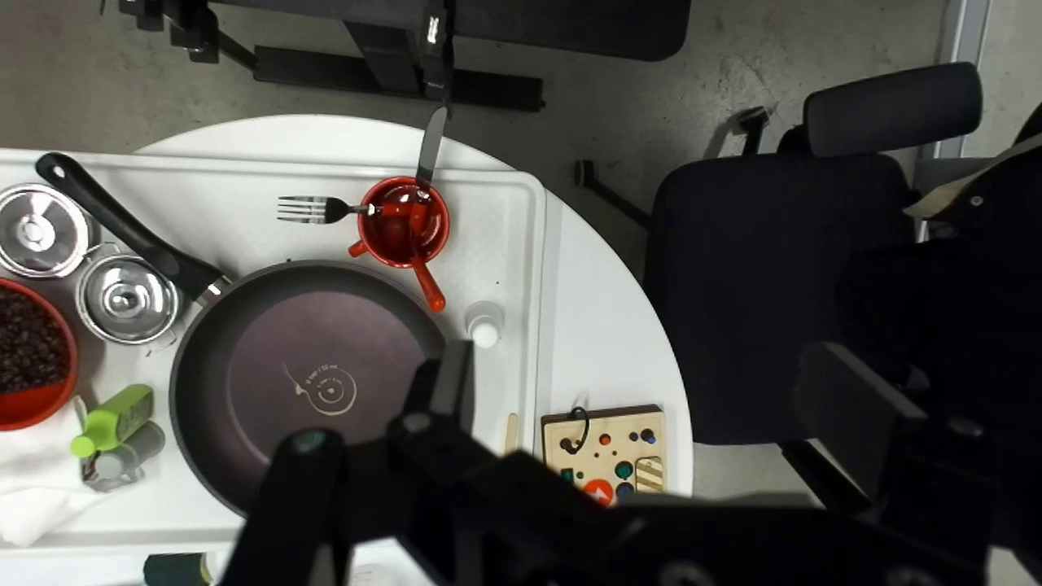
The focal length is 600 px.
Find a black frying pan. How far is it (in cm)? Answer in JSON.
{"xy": [309, 343], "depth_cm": 68.4}
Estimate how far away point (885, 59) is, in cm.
148.0
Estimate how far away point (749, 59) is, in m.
1.44
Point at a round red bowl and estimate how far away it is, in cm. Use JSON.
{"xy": [30, 405], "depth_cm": 64.5}
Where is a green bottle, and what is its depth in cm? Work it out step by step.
Pixel: (120, 413)
Edges: (100, 404), (124, 438)
Size in pixels = sqrt((124 - 100)^2 + (438 - 404)^2) = 42 px
Physical size: about 4.1 cm
Depth = focal length * physical size / size in pixels = 600 * 4.1 / 42 = 58.6 cm
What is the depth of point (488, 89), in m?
1.35
